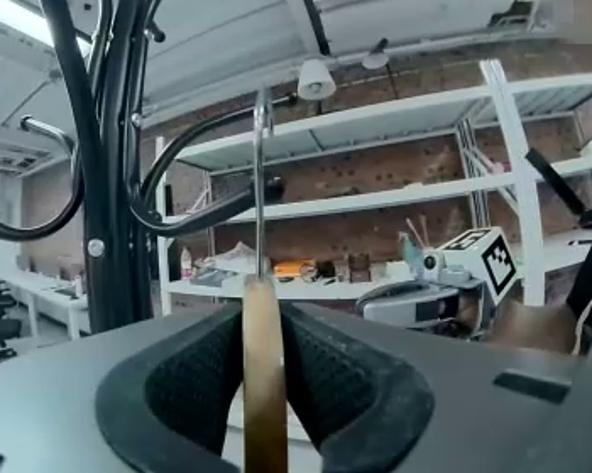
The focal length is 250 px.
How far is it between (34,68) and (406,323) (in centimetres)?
259.0

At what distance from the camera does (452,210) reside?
5.454ft

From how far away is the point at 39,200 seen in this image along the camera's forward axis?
2843mm

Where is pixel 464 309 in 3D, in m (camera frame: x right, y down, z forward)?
(0.196, 0.091, 0.285)

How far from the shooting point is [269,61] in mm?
1993

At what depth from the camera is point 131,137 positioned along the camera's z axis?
152 millimetres

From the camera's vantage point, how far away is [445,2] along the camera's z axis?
1092 mm

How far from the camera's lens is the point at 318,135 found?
1.45m

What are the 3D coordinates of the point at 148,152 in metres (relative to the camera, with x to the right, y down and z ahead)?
(-1.551, -0.848, 2.291)

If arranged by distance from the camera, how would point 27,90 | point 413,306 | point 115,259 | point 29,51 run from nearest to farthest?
point 115,259, point 413,306, point 29,51, point 27,90

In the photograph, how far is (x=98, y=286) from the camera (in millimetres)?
147

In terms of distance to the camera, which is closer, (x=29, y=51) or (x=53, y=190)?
(x=29, y=51)

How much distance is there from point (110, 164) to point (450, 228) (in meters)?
1.94

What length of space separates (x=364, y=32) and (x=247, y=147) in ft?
3.72

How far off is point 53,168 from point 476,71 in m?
5.22

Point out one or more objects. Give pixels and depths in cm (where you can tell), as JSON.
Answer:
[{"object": "rack", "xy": [107, 176], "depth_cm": 14.0}, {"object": "hanger", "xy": [263, 429]}]

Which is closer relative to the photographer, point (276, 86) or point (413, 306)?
point (413, 306)

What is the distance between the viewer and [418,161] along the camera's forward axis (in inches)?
66.19
